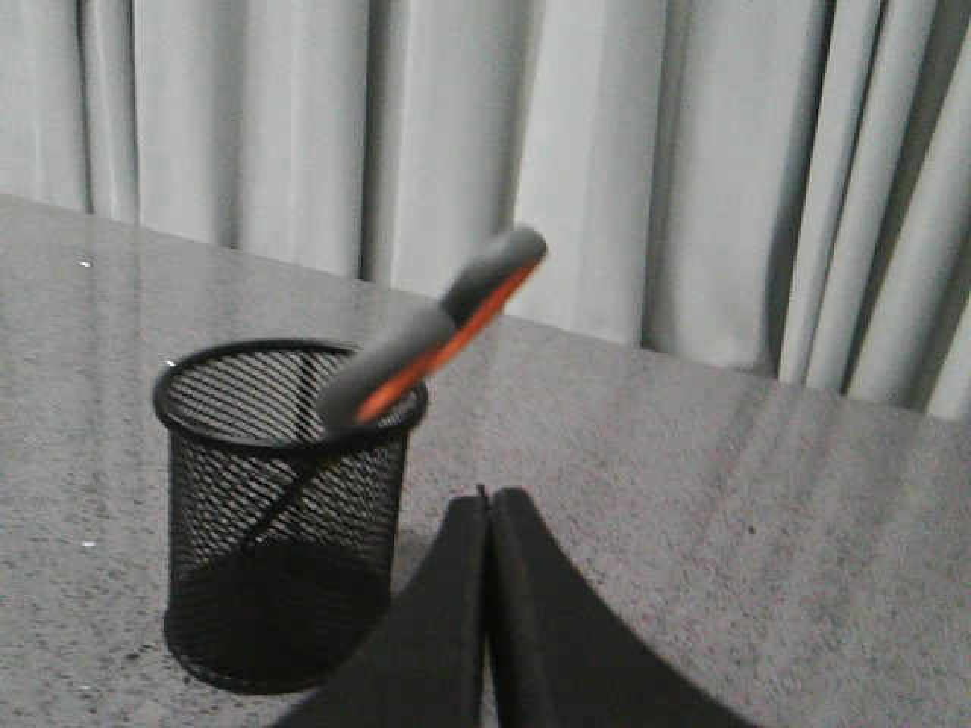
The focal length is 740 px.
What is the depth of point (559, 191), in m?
0.654
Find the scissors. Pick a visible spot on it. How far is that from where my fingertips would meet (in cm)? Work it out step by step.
Where the fingertips would meet: pixel (495, 549), depth ≈ 11.7 cm
Scissors: pixel (416, 348), depth ≈ 17.6 cm
Ahead = object depth − fingertip depth = 17.6 − 11.7 = 5.9 cm
Right of the fingertips ≈ -1.9 cm
Down from the fingertips ≈ -3.2 cm
Straight-line distance = √(ahead² + right² + down²) = √(5.9² + (-1.9)² + (-3.2)²) = 7.0 cm
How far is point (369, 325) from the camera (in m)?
0.621
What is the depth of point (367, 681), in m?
0.067
